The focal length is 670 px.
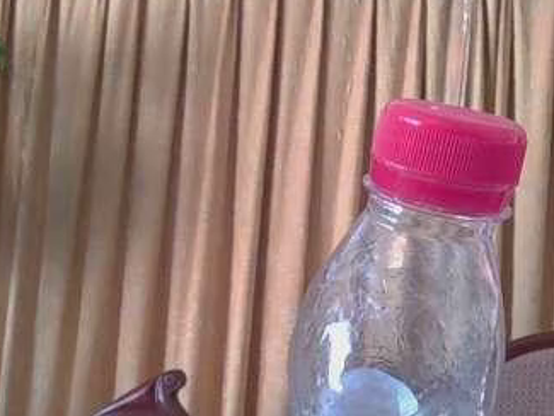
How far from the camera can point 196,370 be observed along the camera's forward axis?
229.9 centimetres

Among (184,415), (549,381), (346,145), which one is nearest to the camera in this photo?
(549,381)

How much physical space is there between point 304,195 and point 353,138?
0.26 m

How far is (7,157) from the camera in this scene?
2608 millimetres

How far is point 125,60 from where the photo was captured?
8.448ft

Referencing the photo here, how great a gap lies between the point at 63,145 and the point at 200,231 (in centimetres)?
62.7

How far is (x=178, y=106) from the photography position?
2.50 metres

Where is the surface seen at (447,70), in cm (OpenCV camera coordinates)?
(57.9, -46.2, 227.9)

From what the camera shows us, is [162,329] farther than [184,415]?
Yes

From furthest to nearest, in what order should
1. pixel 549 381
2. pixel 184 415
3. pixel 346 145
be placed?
pixel 346 145
pixel 184 415
pixel 549 381

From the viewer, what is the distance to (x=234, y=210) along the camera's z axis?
2.39m

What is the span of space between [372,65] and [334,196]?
47.3 centimetres

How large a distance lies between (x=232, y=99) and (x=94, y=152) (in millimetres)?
548

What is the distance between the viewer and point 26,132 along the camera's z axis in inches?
102.77

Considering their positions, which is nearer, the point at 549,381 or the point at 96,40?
the point at 549,381

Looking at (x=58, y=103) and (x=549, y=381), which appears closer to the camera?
(x=549, y=381)

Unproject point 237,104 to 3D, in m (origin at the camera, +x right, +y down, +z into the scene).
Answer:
(-0.134, -0.363, 2.454)

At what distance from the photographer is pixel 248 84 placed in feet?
8.03

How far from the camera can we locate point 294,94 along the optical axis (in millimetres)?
2395

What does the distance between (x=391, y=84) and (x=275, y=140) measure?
443 mm

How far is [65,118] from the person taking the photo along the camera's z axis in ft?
8.49

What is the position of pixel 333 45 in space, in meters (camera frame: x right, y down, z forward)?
(0.202, -0.565, 2.398)

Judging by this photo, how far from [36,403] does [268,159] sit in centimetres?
121.9
